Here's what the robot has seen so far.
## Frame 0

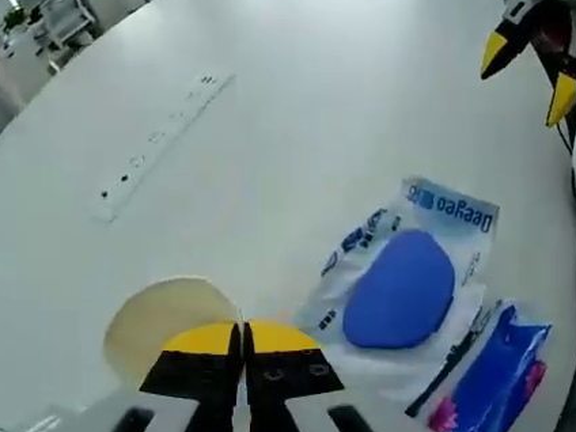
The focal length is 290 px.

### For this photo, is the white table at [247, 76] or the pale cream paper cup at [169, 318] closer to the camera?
the pale cream paper cup

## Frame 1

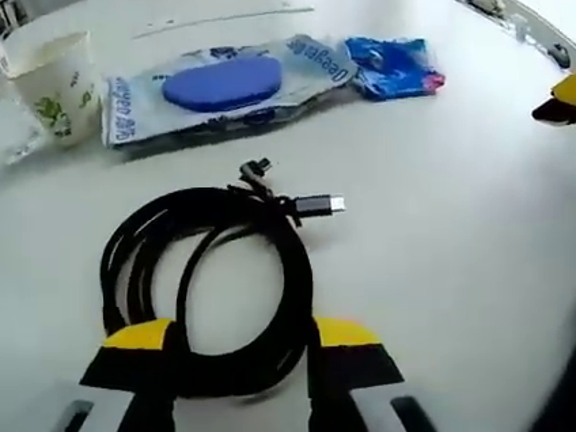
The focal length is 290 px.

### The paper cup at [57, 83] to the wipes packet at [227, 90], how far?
about 13.2 centimetres

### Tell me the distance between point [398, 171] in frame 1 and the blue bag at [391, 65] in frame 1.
about 15.0 centimetres

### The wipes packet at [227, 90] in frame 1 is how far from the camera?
about 20.9 centimetres

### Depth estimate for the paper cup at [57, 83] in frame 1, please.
about 13.2 centimetres

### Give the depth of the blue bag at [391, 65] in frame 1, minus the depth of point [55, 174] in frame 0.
-6.8 centimetres

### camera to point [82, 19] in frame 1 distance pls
about 38.6 centimetres

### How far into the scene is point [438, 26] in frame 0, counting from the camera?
about 44.2 centimetres

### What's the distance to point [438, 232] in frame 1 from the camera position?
about 17.0 centimetres

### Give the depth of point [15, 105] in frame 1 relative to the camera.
about 21.3 centimetres

